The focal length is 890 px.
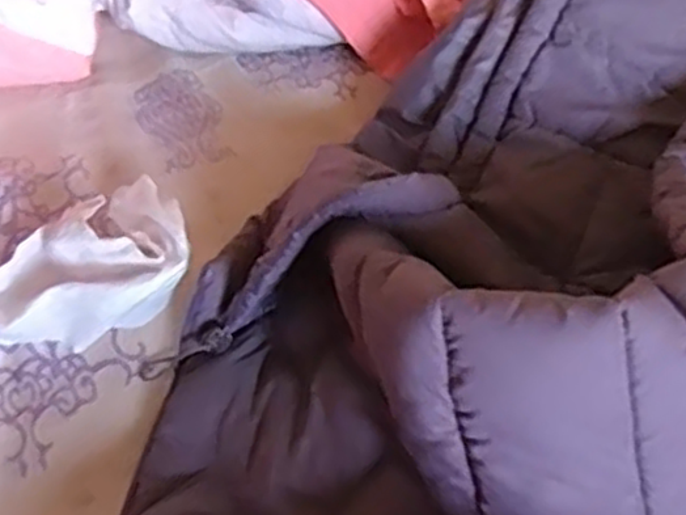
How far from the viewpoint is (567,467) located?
379 mm

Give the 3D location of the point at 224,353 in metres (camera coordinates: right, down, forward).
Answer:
(-0.072, 0.056, 0.535)

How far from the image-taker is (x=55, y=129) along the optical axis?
25.94 inches

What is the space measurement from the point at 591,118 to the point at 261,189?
226 mm

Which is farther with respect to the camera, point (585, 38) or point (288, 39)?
point (288, 39)

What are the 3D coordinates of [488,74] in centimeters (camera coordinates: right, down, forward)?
(9.5, -12.2, 58.1)

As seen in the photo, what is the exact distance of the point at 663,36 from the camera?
22.10 inches

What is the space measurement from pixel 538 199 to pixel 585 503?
0.216 m

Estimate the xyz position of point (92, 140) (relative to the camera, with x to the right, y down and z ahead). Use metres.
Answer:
(-0.190, -0.089, 0.656)

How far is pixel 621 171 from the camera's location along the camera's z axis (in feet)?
1.790

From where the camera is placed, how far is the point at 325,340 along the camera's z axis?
514mm

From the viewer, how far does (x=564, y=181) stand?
55.0cm

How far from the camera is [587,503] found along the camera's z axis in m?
0.385

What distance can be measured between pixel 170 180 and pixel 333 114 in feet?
0.432

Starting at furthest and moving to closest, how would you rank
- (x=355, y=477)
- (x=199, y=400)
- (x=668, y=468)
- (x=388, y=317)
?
1. (x=199, y=400)
2. (x=355, y=477)
3. (x=388, y=317)
4. (x=668, y=468)

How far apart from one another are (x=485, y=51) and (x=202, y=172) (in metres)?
0.215

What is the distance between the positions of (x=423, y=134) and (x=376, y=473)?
232 mm

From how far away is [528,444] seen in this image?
380mm

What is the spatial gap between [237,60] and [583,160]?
28.3 cm

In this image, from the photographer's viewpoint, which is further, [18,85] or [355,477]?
[18,85]

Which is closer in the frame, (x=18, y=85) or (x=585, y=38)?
(x=585, y=38)

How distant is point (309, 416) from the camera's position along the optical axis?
48.7cm

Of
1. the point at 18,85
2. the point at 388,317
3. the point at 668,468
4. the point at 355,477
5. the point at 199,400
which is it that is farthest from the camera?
the point at 18,85
